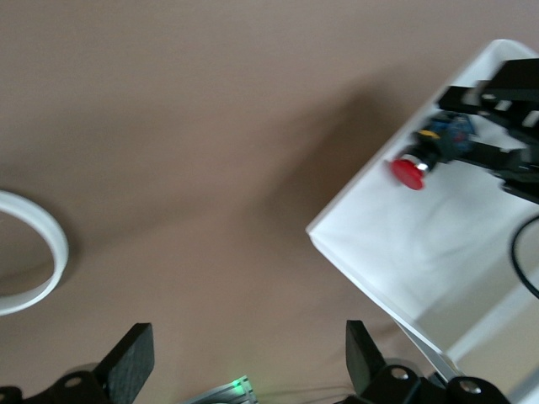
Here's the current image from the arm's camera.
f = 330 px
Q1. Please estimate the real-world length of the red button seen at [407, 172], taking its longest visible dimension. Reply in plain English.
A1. The estimate for the length of the red button seen at [407, 172] is 3.5 centimeters.

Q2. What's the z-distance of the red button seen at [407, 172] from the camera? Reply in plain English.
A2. The camera is separated from the red button seen at [407, 172] by 29.2 centimeters.

